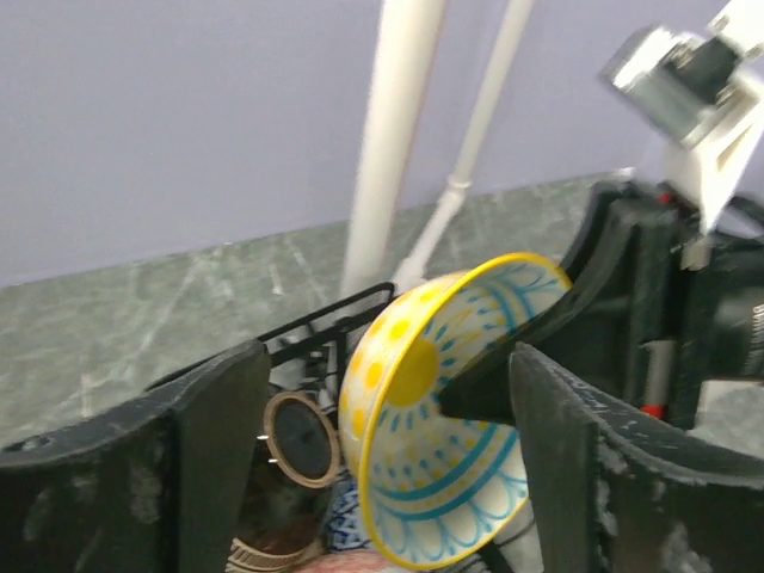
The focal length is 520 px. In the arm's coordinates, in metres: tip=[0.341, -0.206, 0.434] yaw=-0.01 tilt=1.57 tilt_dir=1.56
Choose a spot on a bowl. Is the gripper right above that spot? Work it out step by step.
Bowl: pixel (437, 464)
Going straight down, the gripper lands at: (379, 383)
Error right in the picture ~ 0.036 m
Error up in the picture ~ 0.003 m
Picture right, in the arm's axes = (cos(yaw), sin(yaw)) = (cos(-0.01), sin(-0.01)) = (1.000, -0.010)
Picture up, in the arm's axes = (-sin(yaw), cos(yaw)) = (0.010, 1.000)
Move = error right * picture right + error up * picture up = 0.036 * (1.000, -0.010) + 0.003 * (0.010, 1.000) = (0.036, 0.003) m
New position = tip + move = (0.341, -0.206) + (0.036, 0.003) = (0.377, -0.203) m
Length of the move = sqrt(0.036**2 + 0.003**2) = 0.036 m
Lined up (within 0.02 m)? 0.036 >= 0.02, so no
